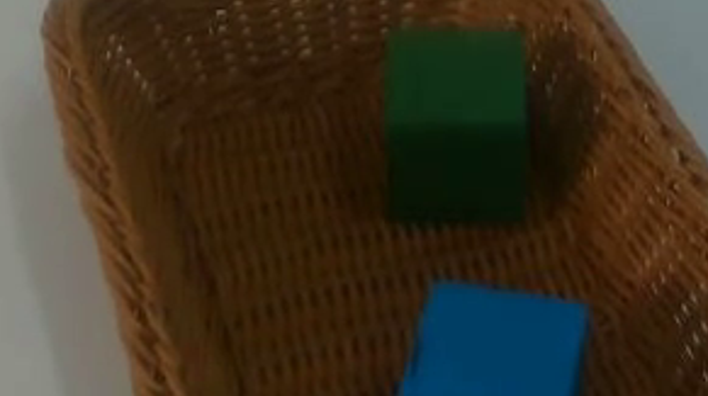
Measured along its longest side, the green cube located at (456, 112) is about 0.07 m.
